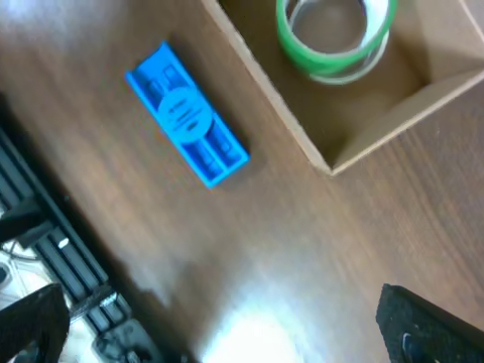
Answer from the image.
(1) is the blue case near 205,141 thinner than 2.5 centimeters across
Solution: No
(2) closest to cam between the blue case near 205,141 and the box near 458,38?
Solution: The box
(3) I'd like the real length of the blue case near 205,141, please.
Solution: 14.2 centimeters
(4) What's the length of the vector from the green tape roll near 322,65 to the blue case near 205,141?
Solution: 12.9 centimeters
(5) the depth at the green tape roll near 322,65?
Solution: 29.2 centimeters
